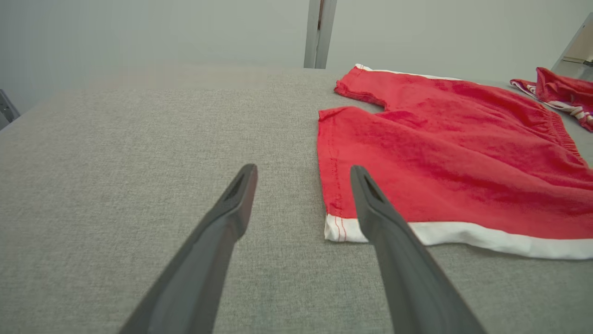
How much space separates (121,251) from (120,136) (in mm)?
137

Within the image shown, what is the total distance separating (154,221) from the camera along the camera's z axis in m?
0.17

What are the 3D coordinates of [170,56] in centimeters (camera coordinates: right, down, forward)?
(-38.3, -31.3, 67.5)

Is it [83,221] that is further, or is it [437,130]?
[437,130]

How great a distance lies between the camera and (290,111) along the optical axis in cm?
28.8

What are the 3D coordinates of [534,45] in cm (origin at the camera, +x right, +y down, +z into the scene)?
(90.1, -43.1, 79.8)

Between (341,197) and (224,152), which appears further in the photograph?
(224,152)

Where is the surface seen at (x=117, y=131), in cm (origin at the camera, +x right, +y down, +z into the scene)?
(-19.5, -3.1, 24.0)

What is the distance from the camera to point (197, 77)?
0.36 metres

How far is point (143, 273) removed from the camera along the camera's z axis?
144 mm

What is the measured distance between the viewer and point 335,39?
70.8 centimetres

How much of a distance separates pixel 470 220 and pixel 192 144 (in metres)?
0.26

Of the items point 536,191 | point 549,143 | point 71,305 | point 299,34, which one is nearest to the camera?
point 71,305

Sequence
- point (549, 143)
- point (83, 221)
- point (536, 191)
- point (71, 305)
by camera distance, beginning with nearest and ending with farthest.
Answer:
point (71, 305), point (83, 221), point (536, 191), point (549, 143)

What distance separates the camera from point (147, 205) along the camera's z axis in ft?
0.58

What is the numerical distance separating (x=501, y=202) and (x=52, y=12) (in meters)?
1.02

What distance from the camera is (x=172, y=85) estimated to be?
1.078ft

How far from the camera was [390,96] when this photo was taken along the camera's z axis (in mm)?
322

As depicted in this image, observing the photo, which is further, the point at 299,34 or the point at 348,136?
the point at 299,34

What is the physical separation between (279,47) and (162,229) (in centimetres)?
67.3

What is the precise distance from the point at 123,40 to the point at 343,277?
82.9 cm

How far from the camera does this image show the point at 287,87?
1.120 ft

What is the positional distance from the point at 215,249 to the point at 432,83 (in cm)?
44.2
